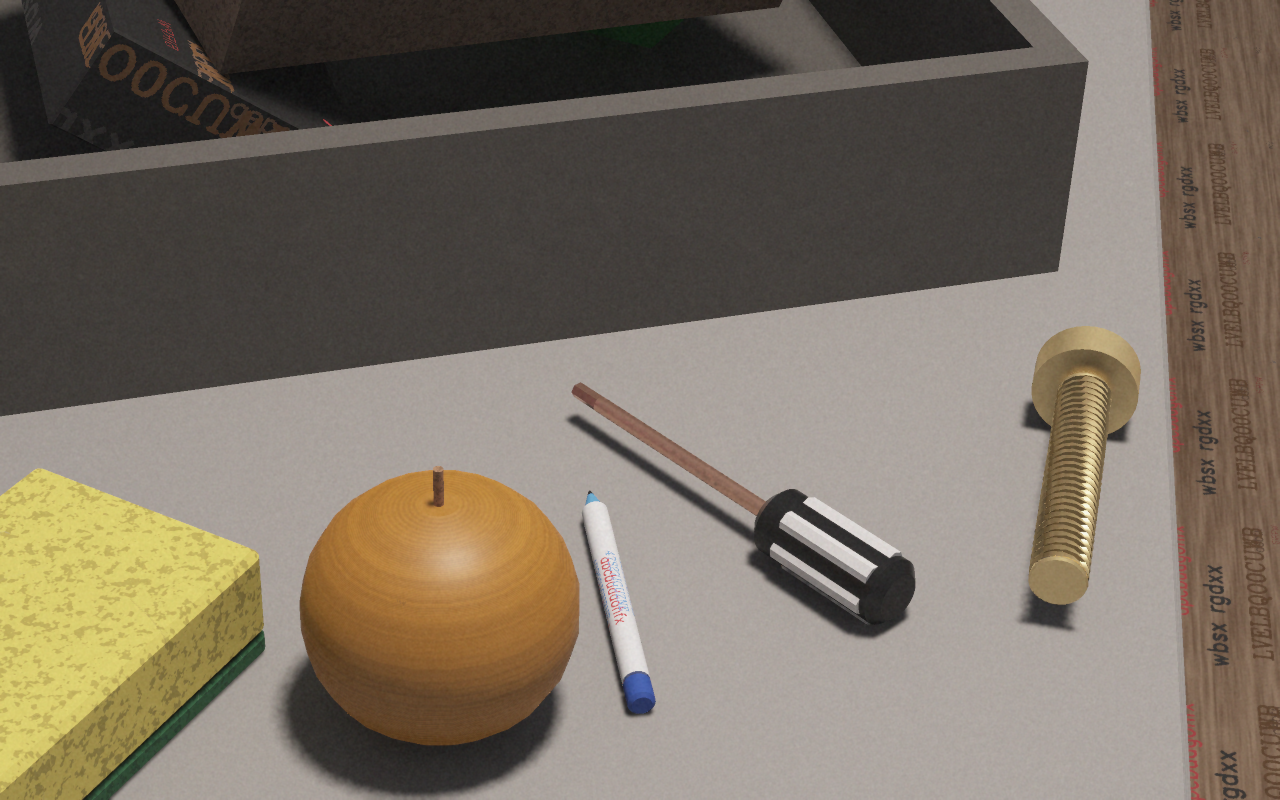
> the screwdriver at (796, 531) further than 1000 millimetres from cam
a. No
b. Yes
a.
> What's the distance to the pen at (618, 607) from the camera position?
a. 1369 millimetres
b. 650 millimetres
b.
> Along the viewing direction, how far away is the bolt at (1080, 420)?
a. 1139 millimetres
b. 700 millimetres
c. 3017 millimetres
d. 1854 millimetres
b.
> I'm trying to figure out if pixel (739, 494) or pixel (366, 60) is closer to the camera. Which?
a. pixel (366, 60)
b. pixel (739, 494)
b.
